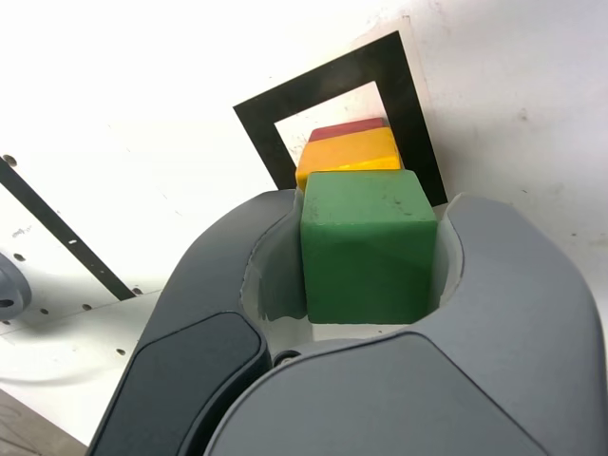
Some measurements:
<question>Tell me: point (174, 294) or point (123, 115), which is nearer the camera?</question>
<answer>Looks like point (174, 294).</answer>
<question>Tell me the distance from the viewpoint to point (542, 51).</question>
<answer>17.9 cm.</answer>
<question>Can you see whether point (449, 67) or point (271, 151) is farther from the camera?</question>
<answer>The more distant is point (271, 151).</answer>
